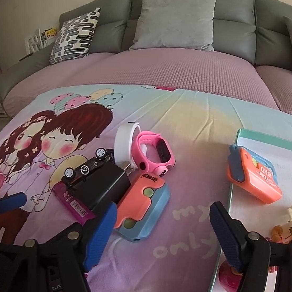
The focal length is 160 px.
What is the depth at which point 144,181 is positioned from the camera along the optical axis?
0.532ft

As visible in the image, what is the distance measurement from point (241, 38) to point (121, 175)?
0.898m

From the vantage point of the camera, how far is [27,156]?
0.242 metres

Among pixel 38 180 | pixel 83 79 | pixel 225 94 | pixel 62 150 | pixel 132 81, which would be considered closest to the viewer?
pixel 38 180

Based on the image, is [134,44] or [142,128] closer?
[142,128]

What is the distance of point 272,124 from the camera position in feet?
0.724

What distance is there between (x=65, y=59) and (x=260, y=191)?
3.836 ft

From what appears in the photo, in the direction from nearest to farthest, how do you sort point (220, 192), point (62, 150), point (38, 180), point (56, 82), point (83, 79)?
point (220, 192)
point (38, 180)
point (62, 150)
point (83, 79)
point (56, 82)

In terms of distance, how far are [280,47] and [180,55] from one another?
572 millimetres

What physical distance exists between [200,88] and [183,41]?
42.9 centimetres

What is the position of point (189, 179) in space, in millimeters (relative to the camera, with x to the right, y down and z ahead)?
(49, 37, 175)

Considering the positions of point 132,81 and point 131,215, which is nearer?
point 131,215

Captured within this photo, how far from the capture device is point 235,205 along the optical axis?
5.49 inches

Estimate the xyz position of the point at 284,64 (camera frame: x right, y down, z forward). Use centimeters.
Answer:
(67.9, -44.2, 51.8)

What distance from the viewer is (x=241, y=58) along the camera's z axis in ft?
2.129

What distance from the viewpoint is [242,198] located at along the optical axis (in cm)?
14.3

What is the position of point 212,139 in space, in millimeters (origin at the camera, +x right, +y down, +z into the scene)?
(91, -11, 212)

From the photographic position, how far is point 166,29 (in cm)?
61.4

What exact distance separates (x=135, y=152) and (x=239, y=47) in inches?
33.12

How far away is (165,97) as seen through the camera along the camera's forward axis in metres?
0.305

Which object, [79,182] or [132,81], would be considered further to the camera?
[132,81]

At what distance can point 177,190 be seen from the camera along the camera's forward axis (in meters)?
0.168

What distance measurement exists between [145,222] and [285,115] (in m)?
0.334
